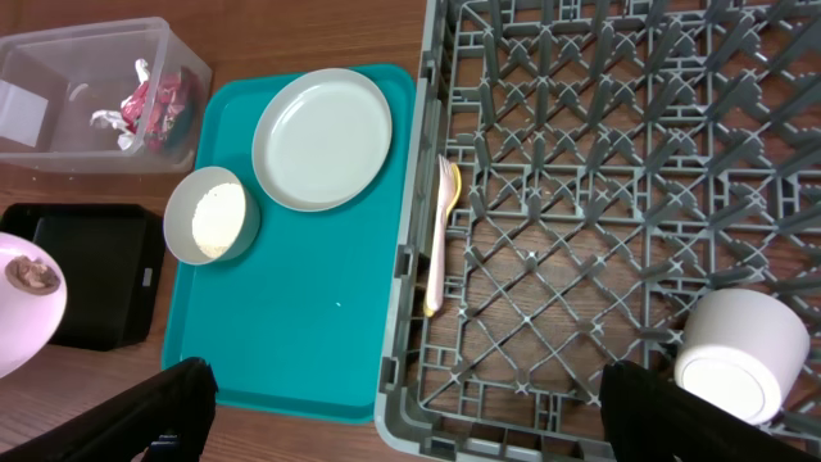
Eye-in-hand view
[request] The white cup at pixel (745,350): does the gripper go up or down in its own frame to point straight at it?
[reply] Down
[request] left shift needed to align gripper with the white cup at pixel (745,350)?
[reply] Nope
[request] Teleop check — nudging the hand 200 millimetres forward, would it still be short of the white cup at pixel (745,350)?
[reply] Nope
